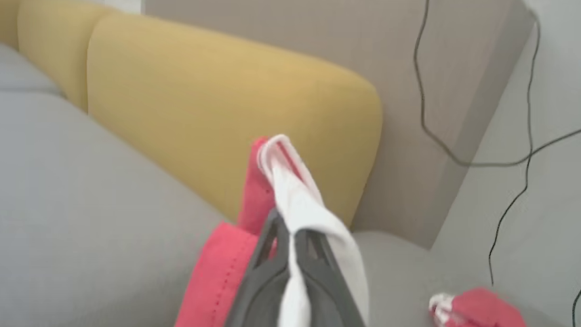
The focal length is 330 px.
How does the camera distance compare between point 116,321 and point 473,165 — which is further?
point 473,165

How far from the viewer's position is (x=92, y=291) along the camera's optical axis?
43.8 centimetres

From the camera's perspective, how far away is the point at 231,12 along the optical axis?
109.5 centimetres

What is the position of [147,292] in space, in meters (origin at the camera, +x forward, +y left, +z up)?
(0.477, 0.209, -0.188)

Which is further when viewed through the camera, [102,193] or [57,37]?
[57,37]

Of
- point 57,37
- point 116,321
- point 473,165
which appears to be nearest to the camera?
point 116,321

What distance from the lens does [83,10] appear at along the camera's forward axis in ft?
4.157

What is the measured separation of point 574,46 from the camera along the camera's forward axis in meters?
0.700

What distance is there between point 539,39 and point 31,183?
111.2cm

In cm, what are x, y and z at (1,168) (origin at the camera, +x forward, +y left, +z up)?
(62.4, 56.6, -1.0)

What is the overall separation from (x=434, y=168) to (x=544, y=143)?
0.278m

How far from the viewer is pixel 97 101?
3.837ft

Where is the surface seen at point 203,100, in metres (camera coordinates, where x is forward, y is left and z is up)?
(0.768, 0.203, 0.147)

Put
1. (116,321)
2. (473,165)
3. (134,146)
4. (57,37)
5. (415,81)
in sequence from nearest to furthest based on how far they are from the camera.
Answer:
(116,321) < (415,81) < (473,165) < (134,146) < (57,37)

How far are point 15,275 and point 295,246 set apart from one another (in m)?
0.512

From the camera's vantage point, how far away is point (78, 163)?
2.341 ft

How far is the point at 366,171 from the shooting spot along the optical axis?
784mm

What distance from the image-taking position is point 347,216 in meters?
0.809

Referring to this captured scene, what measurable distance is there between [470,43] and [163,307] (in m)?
0.734

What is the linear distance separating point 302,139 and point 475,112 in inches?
15.54

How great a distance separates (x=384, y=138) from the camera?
31.64 inches

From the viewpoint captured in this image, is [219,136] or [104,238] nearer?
[104,238]

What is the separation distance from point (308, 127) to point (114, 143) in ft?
1.810
